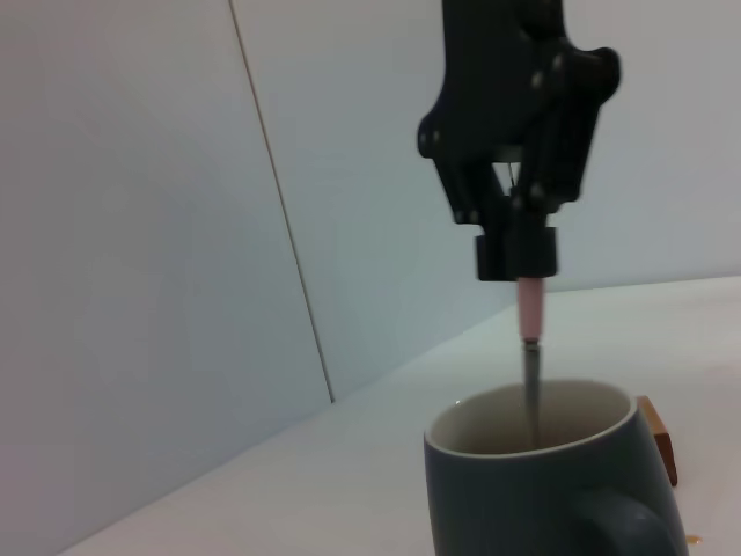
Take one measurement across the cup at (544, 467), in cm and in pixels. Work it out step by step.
True span ~ 7.9 cm
Opposite edges: (426, 467), (664, 467)
Span in pixels = 664 - 426 = 238 px
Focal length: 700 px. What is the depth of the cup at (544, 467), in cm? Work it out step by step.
Depth = focal length * true span / span in pixels = 700 * 7.9 / 238 = 23.2 cm
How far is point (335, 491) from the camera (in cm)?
46.1
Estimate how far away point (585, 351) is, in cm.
63.0
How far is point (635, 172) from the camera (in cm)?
80.9
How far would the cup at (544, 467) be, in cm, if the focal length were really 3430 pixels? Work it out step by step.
Depth = focal length * true span / span in pixels = 3430 * 7.9 / 238 = 113.9 cm
